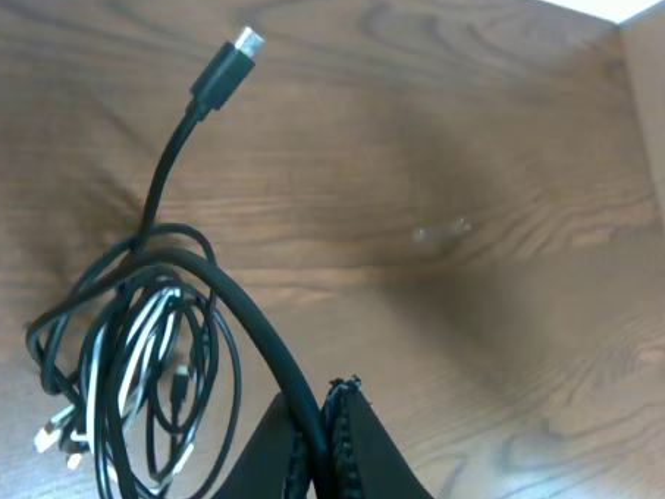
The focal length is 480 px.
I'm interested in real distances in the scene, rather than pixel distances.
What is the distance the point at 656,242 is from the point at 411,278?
528 mm

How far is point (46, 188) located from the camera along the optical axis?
0.298 metres

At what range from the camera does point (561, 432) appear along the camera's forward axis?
0.554 metres

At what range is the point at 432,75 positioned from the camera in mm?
524

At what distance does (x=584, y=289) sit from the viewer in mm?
625

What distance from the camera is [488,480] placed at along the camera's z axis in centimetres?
47.7

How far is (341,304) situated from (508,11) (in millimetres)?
479

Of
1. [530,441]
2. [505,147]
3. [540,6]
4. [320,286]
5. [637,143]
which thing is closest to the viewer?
[320,286]

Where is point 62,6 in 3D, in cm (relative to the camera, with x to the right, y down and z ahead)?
(-18.6, -16.7, 31.9)

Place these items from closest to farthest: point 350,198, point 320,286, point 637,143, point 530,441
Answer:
point 320,286, point 350,198, point 530,441, point 637,143

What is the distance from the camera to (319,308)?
1.304ft

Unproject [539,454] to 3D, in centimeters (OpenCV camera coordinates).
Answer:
(22.7, 22.5, 52.7)

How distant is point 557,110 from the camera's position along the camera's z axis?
0.658 metres

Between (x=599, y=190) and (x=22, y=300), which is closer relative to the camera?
(x=22, y=300)

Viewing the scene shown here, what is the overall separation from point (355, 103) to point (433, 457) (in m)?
0.340

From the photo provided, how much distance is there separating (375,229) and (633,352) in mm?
467

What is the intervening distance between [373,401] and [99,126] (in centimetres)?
30.6

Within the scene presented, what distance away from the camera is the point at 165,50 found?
0.356 metres

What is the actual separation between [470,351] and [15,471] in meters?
0.394

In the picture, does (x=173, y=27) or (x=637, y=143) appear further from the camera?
(x=637, y=143)

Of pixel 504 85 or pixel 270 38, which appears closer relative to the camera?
pixel 270 38

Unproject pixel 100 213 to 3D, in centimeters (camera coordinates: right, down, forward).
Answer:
(-15.6, -2.4, 31.4)

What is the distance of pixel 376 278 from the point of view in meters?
0.437
